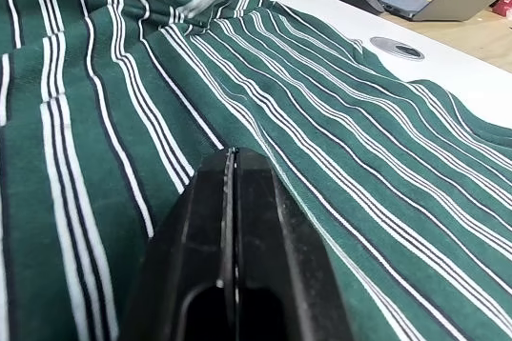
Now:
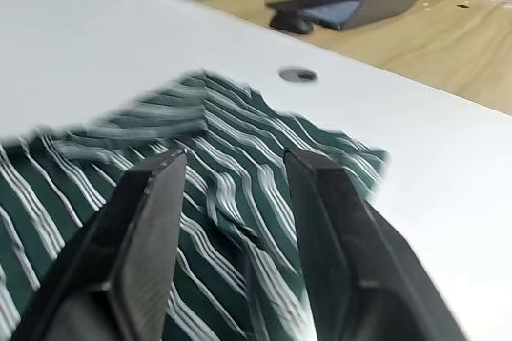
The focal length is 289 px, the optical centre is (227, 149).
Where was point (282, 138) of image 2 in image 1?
[430, 116]
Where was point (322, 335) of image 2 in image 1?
on the gripper
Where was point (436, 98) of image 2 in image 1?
out of view
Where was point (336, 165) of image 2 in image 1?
on the gripper
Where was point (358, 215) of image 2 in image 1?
on the gripper
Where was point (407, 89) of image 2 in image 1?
out of view
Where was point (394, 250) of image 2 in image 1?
on the gripper
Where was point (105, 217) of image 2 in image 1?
on the gripper
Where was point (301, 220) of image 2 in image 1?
on the gripper
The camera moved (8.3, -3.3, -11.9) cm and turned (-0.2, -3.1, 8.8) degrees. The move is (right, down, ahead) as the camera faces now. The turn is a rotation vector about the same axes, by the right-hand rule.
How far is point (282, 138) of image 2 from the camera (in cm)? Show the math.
Match in image 1: (430, 116)
Lens distortion: small
Corrected for the turn = (430, 116) rotated by (0.2, 3.1, -8.8) degrees = (446, 80)
Disparity in x = 446 − 282 = 164 px
Pixels from centre = 446 − 227 = 219 px
Depth = (focal length × move right − pixels from centre × move ahead) ÷ disparity = (289 × 8.3 − 219 × (-11.9)) ÷ 164 = (2398.7 − (-2606.1)) ÷ 164 = 5004.8 ÷ 164 = 30.5 cm
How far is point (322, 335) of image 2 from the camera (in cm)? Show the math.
Match in image 1: it moves with the camera, so can't triangulate
Depth by eye ≈ 6.5 cm
